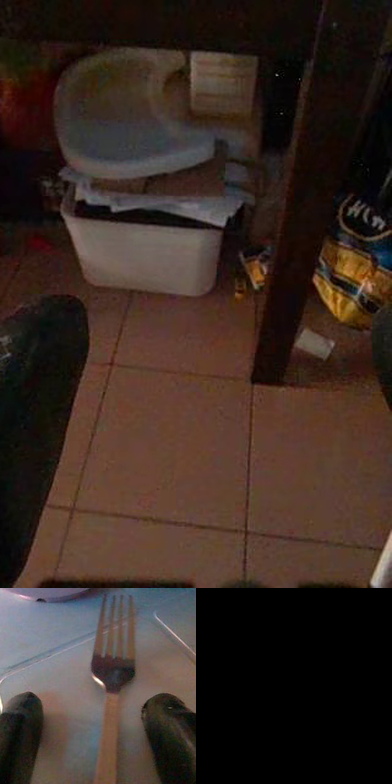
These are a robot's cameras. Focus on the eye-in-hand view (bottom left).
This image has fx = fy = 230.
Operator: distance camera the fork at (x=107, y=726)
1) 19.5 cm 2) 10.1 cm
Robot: 2) 10.1 cm
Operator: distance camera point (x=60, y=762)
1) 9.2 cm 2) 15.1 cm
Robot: 1) 9.2 cm
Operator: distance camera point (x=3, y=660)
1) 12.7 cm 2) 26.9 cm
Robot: 1) 12.7 cm
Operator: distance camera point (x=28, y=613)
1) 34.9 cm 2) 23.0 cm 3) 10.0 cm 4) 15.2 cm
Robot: 4) 15.2 cm
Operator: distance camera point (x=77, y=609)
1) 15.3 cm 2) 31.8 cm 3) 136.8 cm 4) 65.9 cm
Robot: 1) 15.3 cm
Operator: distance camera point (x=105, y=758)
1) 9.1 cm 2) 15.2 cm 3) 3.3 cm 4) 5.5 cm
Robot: 1) 9.1 cm
